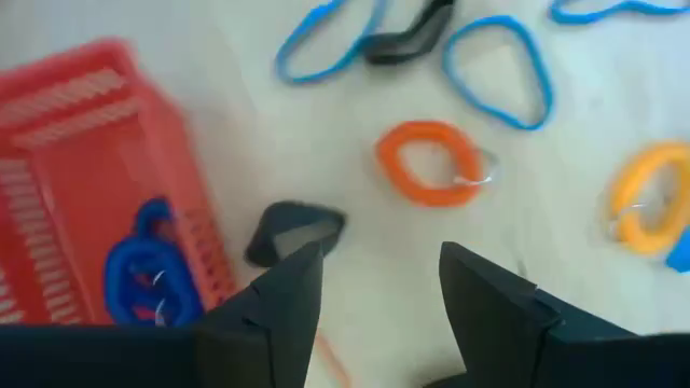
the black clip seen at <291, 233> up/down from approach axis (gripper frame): 23 mm down
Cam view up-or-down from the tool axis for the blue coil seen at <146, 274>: down
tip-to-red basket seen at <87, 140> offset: 160 mm left, 18 mm up, 101 mm forward
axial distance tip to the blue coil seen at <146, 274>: 62 mm
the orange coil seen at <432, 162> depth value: 192 mm
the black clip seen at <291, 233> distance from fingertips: 80 mm
